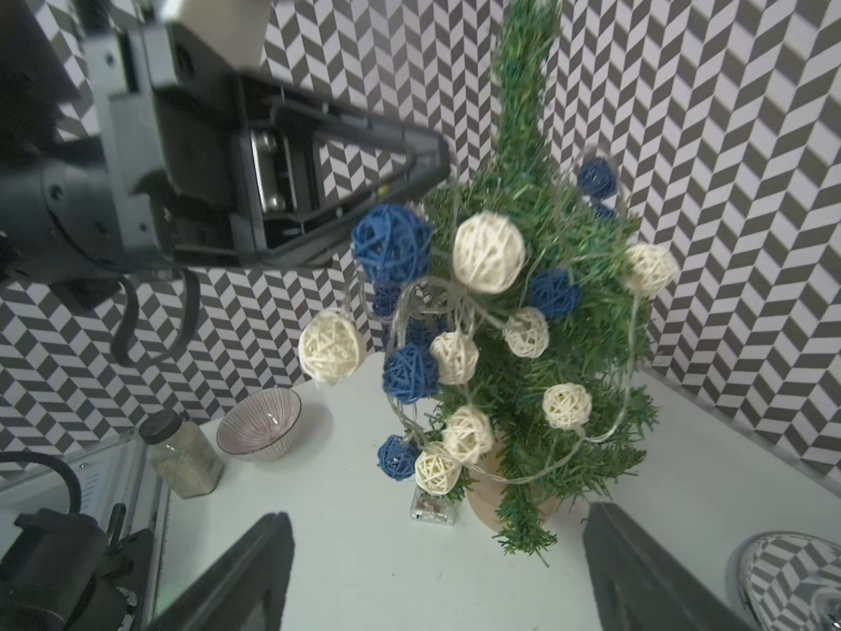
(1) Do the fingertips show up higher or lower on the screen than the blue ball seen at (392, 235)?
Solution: The fingertips are lower in the image.
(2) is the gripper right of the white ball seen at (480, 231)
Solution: nope
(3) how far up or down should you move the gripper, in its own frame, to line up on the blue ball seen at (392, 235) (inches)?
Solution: Shift 2.2 inches up.
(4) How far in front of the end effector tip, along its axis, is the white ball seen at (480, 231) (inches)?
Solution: It's 3.5 inches.
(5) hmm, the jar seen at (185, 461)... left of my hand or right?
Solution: left
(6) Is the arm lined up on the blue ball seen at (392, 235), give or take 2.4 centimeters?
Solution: nope
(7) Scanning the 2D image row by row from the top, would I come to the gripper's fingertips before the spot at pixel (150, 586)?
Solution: Yep.
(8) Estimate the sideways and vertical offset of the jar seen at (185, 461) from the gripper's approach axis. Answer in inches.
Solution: It's 10.4 inches left and 10.0 inches down in the gripper's frame.
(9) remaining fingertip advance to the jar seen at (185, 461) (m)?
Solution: Looks like 0.255 meters.
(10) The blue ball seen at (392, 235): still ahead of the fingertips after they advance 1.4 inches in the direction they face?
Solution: yep
